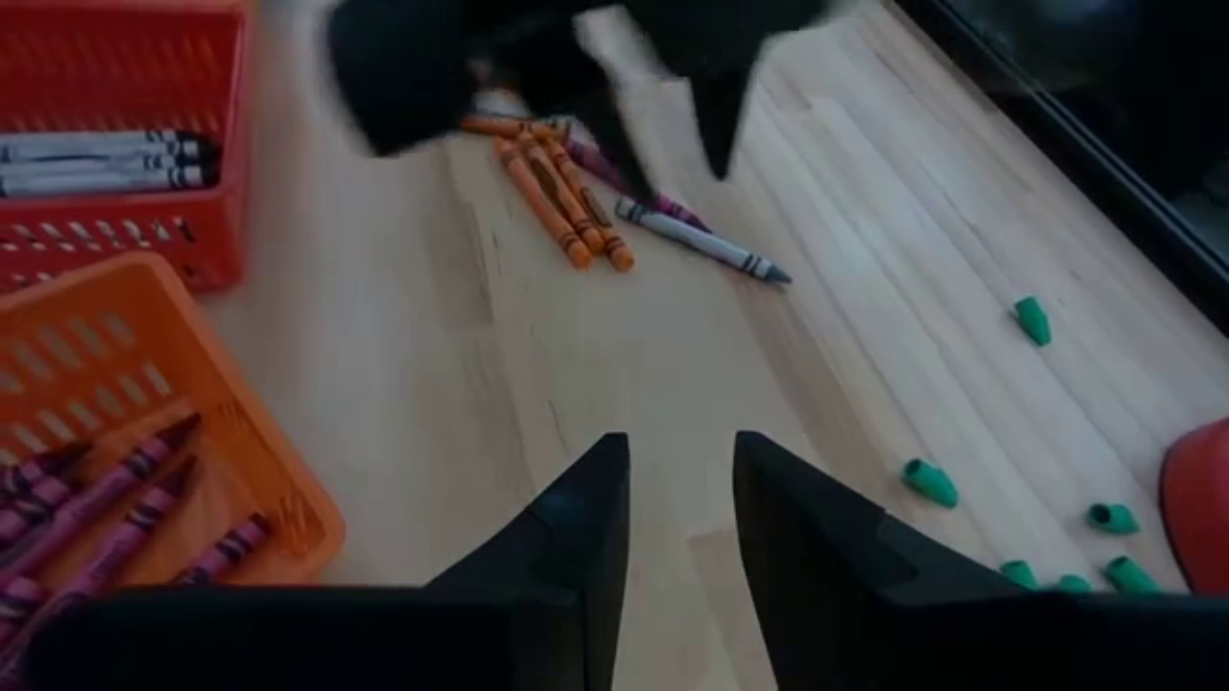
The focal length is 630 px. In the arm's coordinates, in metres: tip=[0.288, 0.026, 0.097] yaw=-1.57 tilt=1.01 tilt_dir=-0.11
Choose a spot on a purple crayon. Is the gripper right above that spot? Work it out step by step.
Purple crayon: at (240, 540)
Where the gripper would land: (592, 614)
Offset right in the image: about -0.108 m
Offset up in the image: about 0.014 m
Image right, in the arm's axes = (cos(yaw), sin(yaw)) = (cos(-1.57), sin(-1.57)) = (0.001, -1.000)
Image up, in the arm's axes = (-sin(yaw), cos(yaw)) = (1.000, 0.001)
Move = offset right * image right + offset up * image up = -0.108 * (0.001, -1.000) + 0.014 * (1.000, 0.001) = (0.014, 0.108) m
New position = tip + move = (0.288, 0.026) + (0.014, 0.108) = (0.302, 0.134) m
Length of the move = sqrt(0.014^2 + 0.108^2) = 0.109 m
Lined up (within 0.02 m)? 0.109 >= 0.02, so no
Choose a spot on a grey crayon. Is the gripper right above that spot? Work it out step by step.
Grey crayon: at (667, 227)
Where the gripper would land: (592, 614)
Offset right in the image: about 0.030 m
Offset up in the image: about 0.177 m
Image right, in the arm's axes = (cos(yaw), sin(yaw)) = (cos(-1.57), sin(-1.57)) = (0.001, -1.000)
Image up, in the arm's axes = (-sin(yaw), cos(yaw)) = (1.000, 0.001)
Move = offset right * image right + offset up * image up = 0.030 * (0.001, -1.000) + 0.177 * (1.000, 0.001) = (0.177, -0.030) m
New position = tip + move = (0.288, 0.026) + (0.177, -0.030) = (0.465, -0.004) m
Length of the move = sqrt(0.177^2 + (-0.030)^2) = 0.180 m
Lined up (within 0.02 m)? 0.180 >= 0.02, so no
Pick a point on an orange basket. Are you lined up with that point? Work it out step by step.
Orange basket: at (118, 363)
Where the gripper would land: (592, 614)
Offset right in the image: about -0.154 m
Offset up in the image: about 0.060 m
Image right, in the arm's axes = (cos(yaw), sin(yaw)) = (cos(-1.57), sin(-1.57)) = (0.001, -1.000)
Image up, in the arm's axes = (-sin(yaw), cos(yaw)) = (1.000, 0.001)
Move = offset right * image right + offset up * image up = -0.154 * (0.001, -1.000) + 0.060 * (1.000, 0.001) = (0.060, 0.154) m
New position = tip + move = (0.288, 0.026) + (0.060, 0.154) = (0.348, 0.180) m
Length of the move = sqrt(0.060^2 + 0.154^2) = 0.165 m
Lined up (within 0.02 m)? 0.165 >= 0.02, so no
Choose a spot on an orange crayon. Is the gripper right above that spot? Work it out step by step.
Orange crayon: at (557, 223)
Where the gripper would land: (592, 614)
Offset right in the image: about -0.022 m
Offset up in the image: about 0.167 m
Image right, in the arm's axes = (cos(yaw), sin(yaw)) = (cos(-1.57), sin(-1.57)) = (0.001, -1.000)
Image up, in the arm's axes = (-sin(yaw), cos(yaw)) = (1.000, 0.001)
Move = offset right * image right + offset up * image up = -0.022 * (0.001, -1.000) + 0.167 * (1.000, 0.001) = (0.167, 0.022) m
New position = tip + move = (0.288, 0.026) + (0.167, 0.022) = (0.455, 0.048) m
Length of the move = sqrt(0.167^2 + 0.022^2) = 0.168 m
Lined up (within 0.02 m)? 0.168 >= 0.02, so no
